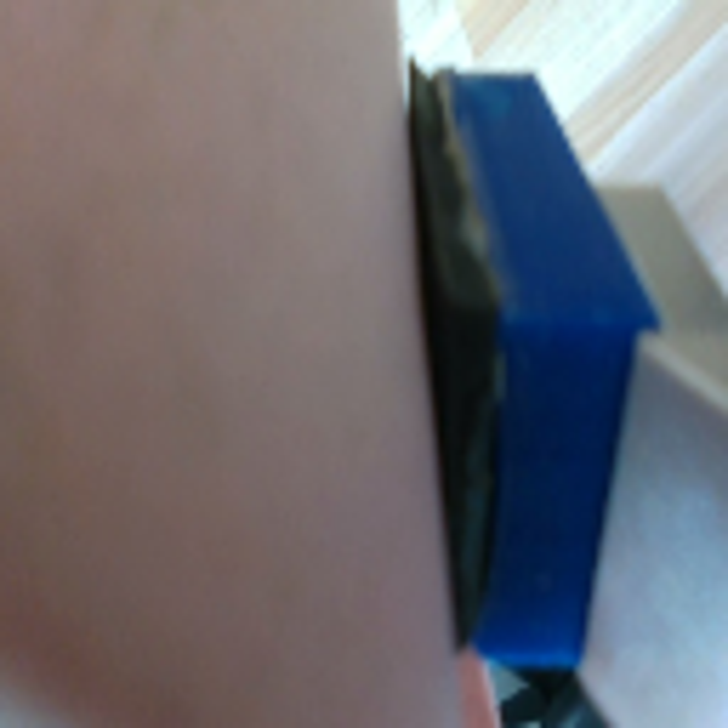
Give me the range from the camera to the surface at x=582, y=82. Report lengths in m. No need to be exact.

approx. 0.49 meters

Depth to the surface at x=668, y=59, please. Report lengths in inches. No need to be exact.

approx. 20 inches

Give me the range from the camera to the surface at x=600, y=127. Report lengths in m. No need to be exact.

approx. 0.51 meters

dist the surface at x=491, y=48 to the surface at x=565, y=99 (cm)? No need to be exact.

approx. 6 centimeters

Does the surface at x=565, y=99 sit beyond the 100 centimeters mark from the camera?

no

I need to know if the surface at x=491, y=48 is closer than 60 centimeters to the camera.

yes

